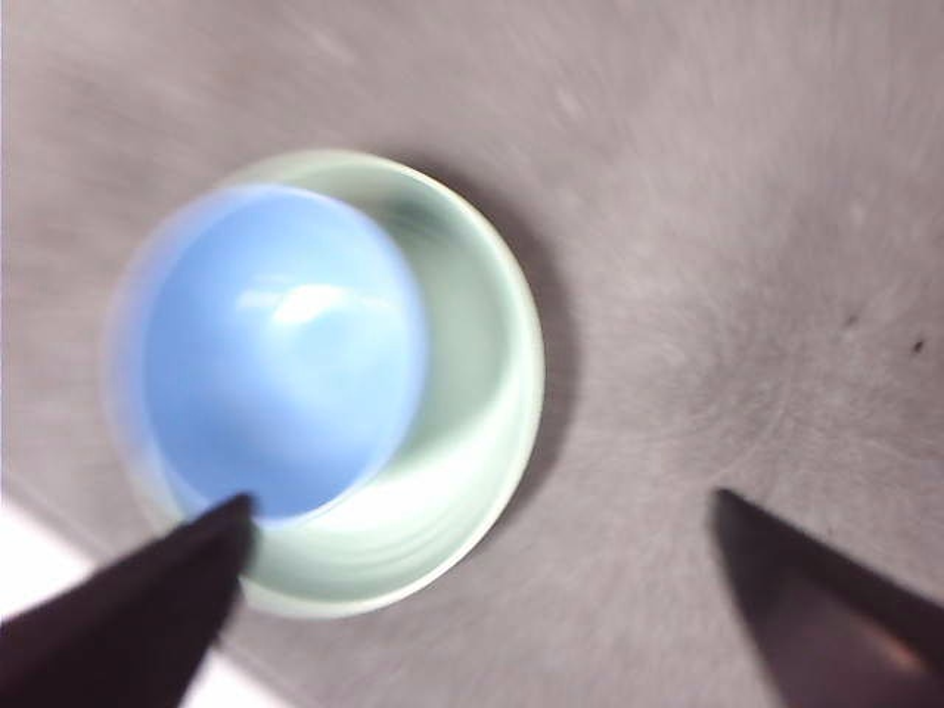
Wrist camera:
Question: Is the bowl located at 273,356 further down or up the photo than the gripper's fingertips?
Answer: In the photo, the bowl located at 273,356 appears further up.

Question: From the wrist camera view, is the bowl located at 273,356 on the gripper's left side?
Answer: Yes.

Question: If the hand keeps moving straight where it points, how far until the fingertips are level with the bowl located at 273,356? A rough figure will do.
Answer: 19 centimeters or so.

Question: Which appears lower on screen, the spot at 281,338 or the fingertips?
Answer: In the photo, the fingertips appear lower than the spot at 281,338.

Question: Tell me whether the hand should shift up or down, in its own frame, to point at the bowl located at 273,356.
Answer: It's down.

